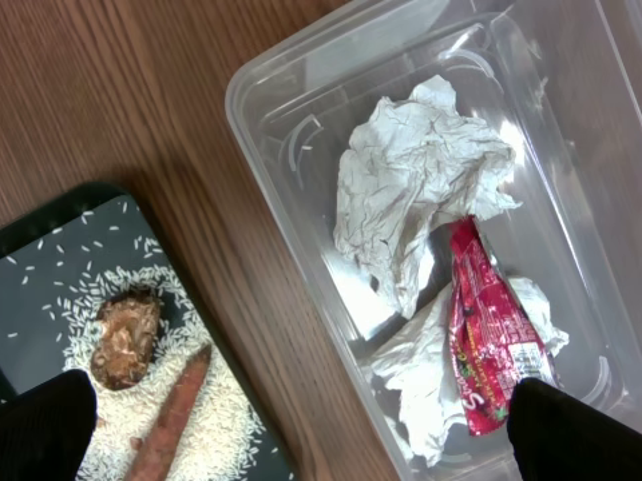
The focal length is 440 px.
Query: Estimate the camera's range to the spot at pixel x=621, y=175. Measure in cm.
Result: About 25.6 cm.
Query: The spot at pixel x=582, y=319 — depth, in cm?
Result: 32.2 cm or so.
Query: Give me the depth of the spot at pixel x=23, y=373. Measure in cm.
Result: It's 29.6 cm away.
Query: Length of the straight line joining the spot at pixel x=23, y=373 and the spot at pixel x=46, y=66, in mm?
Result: Approximately 212 mm.
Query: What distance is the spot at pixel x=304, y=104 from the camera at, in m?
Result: Depth: 0.282 m.
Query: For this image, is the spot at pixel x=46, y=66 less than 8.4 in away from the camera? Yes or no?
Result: No
